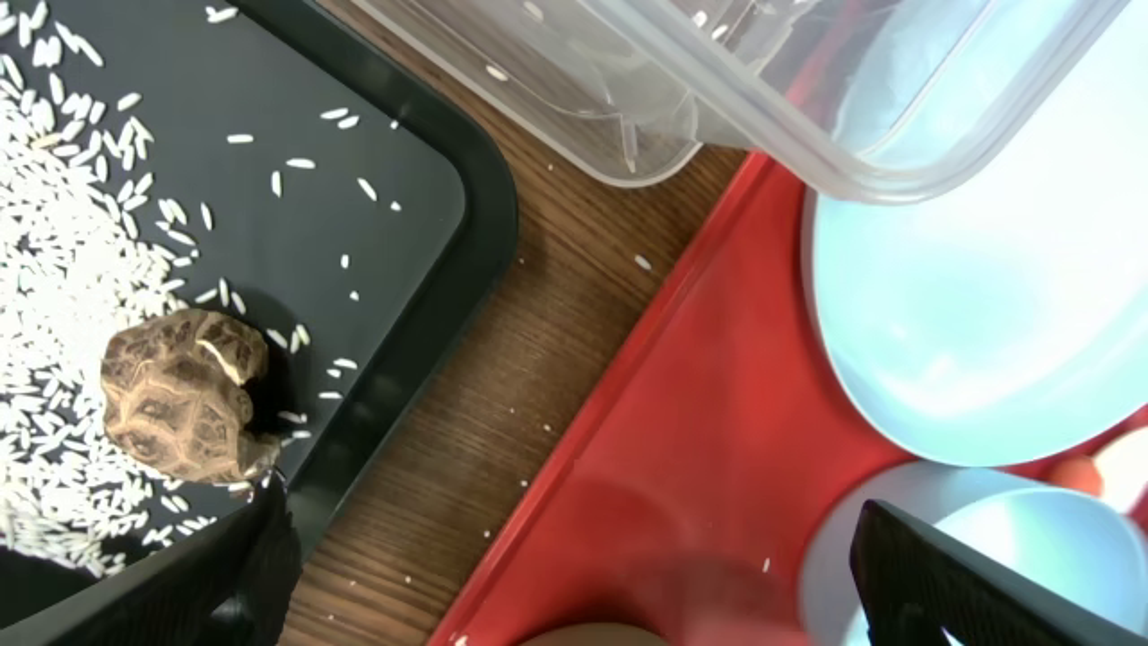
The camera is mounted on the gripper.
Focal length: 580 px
**Question:** So how long's the small brown food scrap seen at (180, 395)? Measure in mm. A rough figure will do. Just the number.
**Answer:** 44

**Question:** Tell me how far into the scene the small brown food scrap seen at (180, 395) sits, measured from the camera. Measure in mm. A rough figure will do. Just the number.
**Answer:** 140

